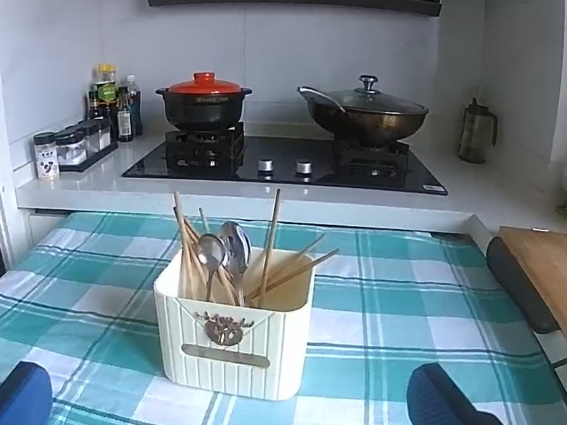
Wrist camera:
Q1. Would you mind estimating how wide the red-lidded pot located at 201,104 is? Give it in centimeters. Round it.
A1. It's about 20 cm across.

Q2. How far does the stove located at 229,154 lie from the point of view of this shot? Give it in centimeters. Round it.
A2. I'd estimate 110 cm.

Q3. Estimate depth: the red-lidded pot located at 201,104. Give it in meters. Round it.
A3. 1.04 m.

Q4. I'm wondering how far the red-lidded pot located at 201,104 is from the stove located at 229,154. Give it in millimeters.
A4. Looks like 148 mm.

